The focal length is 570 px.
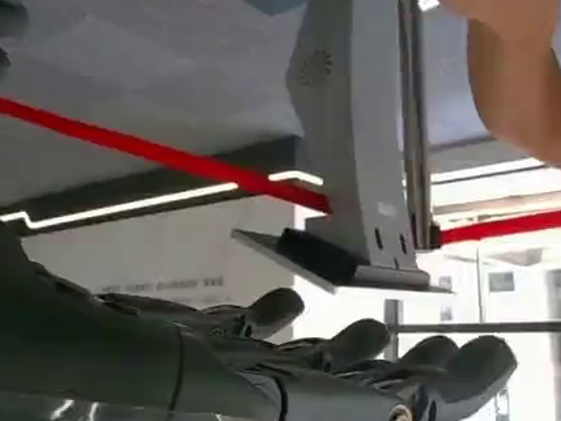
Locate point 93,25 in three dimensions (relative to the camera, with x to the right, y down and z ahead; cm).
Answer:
(-68.8, -69.5, 223.2)

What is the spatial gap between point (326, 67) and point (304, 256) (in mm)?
466

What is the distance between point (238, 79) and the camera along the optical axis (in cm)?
265.7

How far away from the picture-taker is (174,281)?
3853 mm

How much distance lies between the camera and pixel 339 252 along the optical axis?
1.198 meters

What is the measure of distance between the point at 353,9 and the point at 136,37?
1.238 meters

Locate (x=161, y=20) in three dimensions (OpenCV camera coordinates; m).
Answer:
(-0.427, -0.701, 2.156)

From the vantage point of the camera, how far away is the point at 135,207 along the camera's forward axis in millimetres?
4335

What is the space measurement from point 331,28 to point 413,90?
0.423 metres

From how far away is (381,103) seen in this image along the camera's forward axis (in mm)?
1359

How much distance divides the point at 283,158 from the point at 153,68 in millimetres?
1146

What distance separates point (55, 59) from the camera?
2541 millimetres

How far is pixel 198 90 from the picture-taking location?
2816 mm

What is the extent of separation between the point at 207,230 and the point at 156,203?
612 mm

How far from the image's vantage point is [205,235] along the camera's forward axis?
377.6cm

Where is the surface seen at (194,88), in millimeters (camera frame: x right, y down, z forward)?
(-400, -587, 2794)

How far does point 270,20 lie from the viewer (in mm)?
2122
